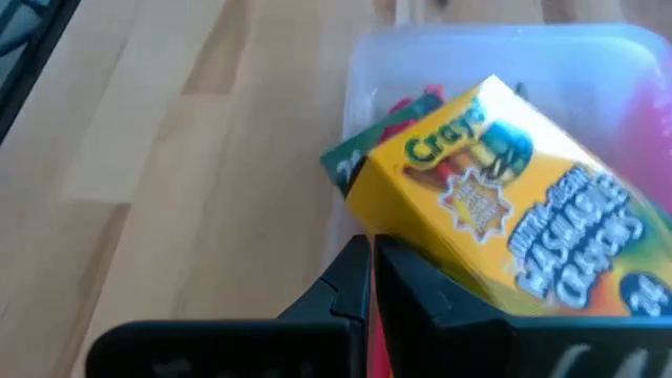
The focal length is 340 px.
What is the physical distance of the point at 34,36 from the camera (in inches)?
9.22

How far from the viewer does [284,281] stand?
152 millimetres

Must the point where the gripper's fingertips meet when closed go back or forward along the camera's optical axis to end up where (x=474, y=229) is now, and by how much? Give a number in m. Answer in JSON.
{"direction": "back", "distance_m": 0.017}

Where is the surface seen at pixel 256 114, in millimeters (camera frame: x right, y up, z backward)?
(-48, 42, -191)

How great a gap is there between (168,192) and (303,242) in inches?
3.07

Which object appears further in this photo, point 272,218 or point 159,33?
point 159,33

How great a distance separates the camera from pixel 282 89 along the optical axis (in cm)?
19.6

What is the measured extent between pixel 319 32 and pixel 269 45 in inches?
1.28

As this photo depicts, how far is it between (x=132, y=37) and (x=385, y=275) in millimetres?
241

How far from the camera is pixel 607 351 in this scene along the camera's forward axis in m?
0.036

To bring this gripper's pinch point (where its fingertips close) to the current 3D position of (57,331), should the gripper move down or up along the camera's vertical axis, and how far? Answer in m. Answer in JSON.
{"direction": "down", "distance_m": 0.045}

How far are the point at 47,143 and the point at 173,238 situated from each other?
0.355ft

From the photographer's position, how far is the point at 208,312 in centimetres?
15.0

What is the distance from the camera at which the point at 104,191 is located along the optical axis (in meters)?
0.180

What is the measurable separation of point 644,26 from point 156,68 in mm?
288

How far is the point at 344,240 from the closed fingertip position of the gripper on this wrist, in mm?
48

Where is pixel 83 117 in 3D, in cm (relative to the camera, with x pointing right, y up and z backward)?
(-15.6, 4.4, -20.2)

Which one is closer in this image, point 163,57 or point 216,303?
point 216,303

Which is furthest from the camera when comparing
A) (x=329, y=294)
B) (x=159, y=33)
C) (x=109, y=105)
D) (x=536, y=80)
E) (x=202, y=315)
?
(x=159, y=33)

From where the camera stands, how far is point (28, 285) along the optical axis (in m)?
0.162

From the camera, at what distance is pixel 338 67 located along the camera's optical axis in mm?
199

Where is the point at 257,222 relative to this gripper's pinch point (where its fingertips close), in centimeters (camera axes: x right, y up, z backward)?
(-5.1, 0.3, -5.6)

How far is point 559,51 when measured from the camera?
0.154 m

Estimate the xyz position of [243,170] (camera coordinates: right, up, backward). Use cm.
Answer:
(-5.2, 1.0, -17.7)

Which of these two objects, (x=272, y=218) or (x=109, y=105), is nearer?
(x=272, y=218)

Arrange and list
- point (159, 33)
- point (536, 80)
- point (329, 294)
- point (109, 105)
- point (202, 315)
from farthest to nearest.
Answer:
point (159, 33)
point (109, 105)
point (536, 80)
point (202, 315)
point (329, 294)

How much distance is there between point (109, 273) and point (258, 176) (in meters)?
0.084
